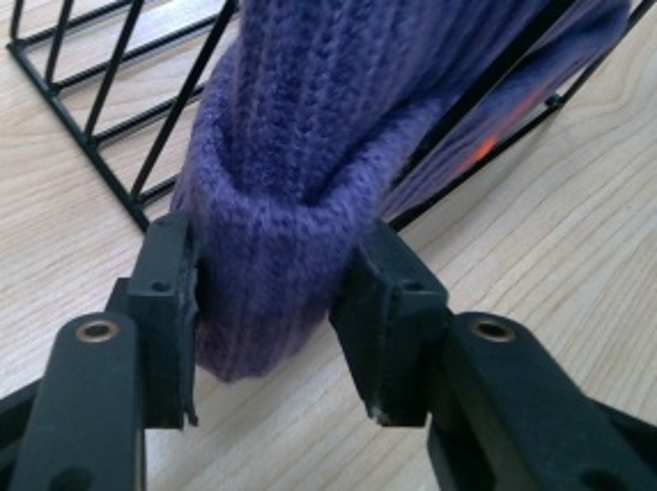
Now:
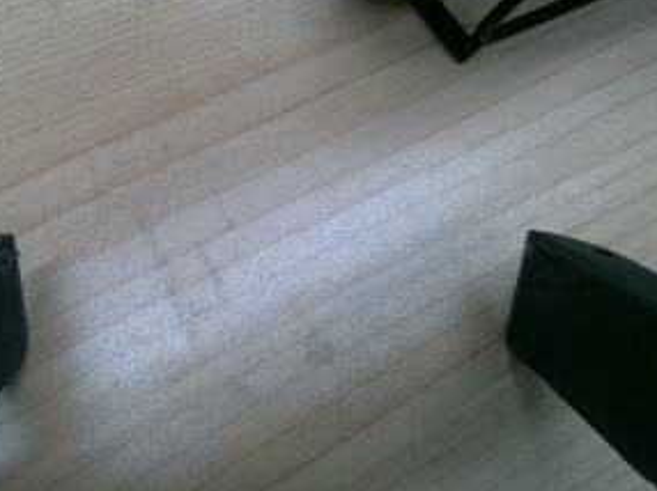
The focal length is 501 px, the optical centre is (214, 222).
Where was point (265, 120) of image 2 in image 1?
hidden
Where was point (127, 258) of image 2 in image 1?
out of view
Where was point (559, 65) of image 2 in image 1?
[306, 345]
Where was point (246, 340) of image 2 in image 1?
out of view
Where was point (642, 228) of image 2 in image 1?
[369, 476]
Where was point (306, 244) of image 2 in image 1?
out of view
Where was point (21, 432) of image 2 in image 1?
out of view
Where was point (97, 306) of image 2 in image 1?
out of view
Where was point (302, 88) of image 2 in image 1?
hidden
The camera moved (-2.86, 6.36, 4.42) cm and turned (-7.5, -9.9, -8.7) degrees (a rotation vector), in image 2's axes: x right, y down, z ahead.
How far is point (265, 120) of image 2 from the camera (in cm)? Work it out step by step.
In image 1: hidden, so can't triangulate
Estimated depth ~ 11.5 cm
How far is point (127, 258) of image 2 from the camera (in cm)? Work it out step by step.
In image 1: out of view, so can't triangulate
Estimated depth ~ 10.4 cm
